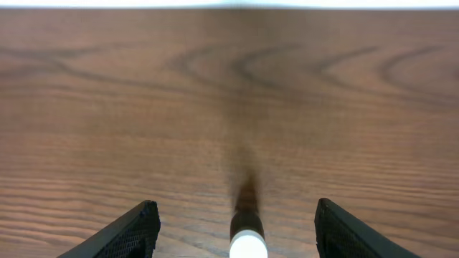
Prompt: What is the depth value of the white ribbed cap near <247, 246>? (in cm)
Response: 18

Prompt: What translation, sideways and vertical only, points the jaws at the white ribbed cap near <247, 246>? (in cm)
Response: 1 right / 9 down

